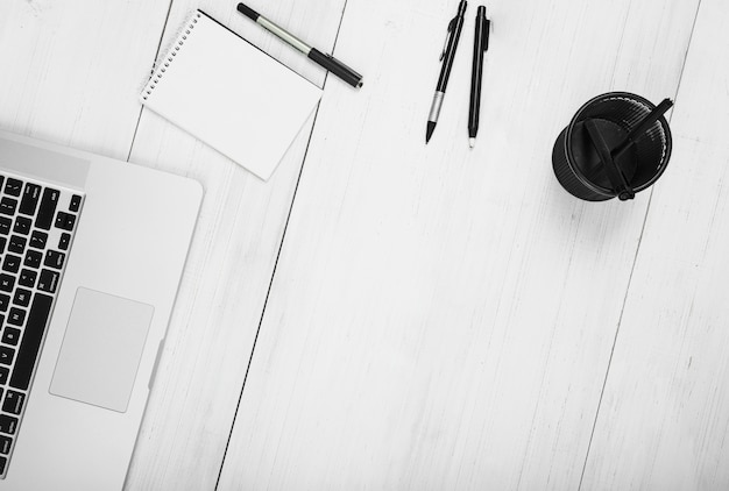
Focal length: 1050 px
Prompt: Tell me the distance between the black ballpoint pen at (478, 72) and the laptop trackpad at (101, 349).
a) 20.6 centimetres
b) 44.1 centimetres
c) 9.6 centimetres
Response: b

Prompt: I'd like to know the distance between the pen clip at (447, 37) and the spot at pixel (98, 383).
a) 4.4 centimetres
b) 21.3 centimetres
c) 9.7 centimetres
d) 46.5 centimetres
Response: d

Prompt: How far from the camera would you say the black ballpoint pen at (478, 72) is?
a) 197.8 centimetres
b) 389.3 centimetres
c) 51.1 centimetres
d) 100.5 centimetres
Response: d

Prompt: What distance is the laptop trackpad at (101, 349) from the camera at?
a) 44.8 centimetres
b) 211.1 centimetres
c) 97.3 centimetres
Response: c

